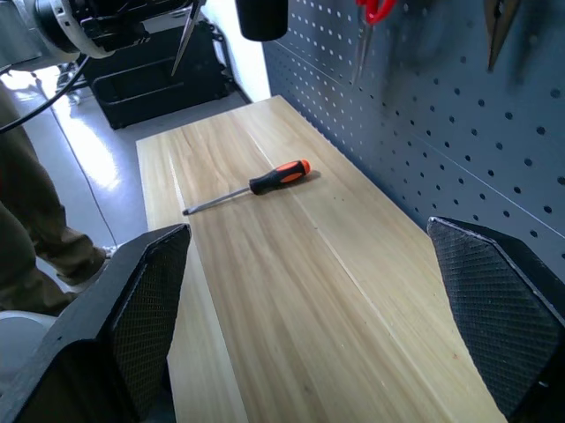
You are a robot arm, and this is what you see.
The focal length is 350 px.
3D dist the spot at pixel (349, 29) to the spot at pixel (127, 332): 40.8 cm
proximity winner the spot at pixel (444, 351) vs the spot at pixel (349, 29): The spot at pixel (444, 351)
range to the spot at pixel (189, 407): 27.7 cm
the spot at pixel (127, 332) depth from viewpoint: 6.3 cm
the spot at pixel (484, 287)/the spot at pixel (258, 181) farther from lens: The spot at pixel (258, 181)
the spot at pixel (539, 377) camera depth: 6.2 cm
